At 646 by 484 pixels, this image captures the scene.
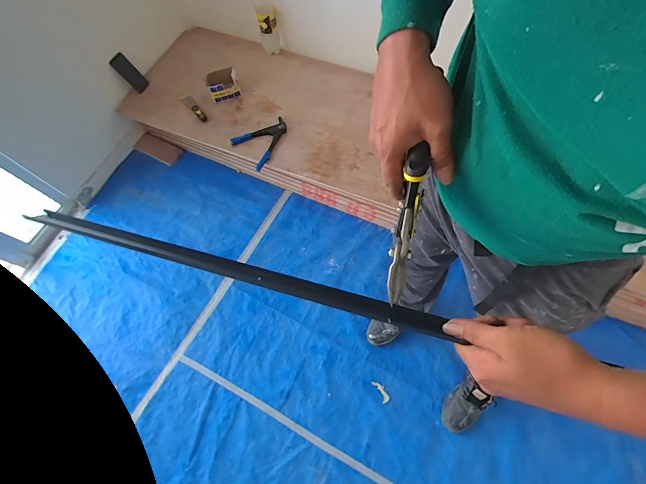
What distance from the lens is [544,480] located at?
108.0 cm

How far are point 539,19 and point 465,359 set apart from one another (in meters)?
0.28

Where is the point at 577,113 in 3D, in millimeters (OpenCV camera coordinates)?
(158, -80, 201)

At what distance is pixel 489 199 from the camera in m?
0.32

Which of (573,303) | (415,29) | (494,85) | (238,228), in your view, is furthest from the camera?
(238,228)

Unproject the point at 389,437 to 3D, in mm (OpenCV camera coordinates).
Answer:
(236, 690, 1142)

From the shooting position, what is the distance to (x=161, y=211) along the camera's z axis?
1608mm

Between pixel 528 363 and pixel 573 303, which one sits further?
pixel 573 303

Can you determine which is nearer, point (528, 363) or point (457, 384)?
point (528, 363)

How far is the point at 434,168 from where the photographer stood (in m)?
0.34

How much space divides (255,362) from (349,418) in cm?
41.0

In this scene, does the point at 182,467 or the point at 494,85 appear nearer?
the point at 494,85

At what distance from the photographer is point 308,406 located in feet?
3.92

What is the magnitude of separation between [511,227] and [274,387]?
3.716ft

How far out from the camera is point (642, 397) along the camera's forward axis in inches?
9.10

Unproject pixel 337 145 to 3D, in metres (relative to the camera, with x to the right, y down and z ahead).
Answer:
(0.062, -0.416, 1.391)

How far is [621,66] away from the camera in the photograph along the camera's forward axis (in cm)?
16.5

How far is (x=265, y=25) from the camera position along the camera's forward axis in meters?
1.48

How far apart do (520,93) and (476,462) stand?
128.5 centimetres

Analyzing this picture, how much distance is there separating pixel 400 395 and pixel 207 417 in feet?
2.37

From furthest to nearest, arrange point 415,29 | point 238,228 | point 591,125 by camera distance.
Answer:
point 238,228 → point 415,29 → point 591,125

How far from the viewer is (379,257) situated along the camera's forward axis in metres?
1.44

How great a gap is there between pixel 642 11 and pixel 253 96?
1.56 m
